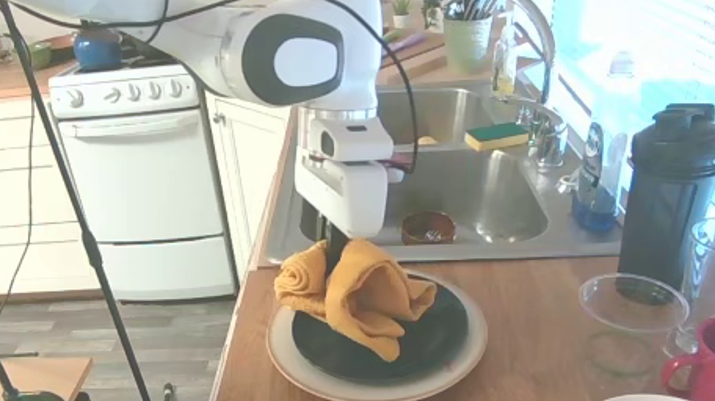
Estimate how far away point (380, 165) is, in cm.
63.8
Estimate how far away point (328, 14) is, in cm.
60.5
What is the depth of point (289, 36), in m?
0.571
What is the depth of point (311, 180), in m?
0.748
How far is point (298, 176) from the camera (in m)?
0.795
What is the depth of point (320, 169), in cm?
71.9
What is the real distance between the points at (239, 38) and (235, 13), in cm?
5.8
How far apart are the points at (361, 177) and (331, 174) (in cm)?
6.5
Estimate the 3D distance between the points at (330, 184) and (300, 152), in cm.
11.0
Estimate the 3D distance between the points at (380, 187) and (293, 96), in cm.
12.8
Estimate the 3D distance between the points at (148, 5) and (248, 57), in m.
0.125
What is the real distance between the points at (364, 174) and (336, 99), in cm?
8.7
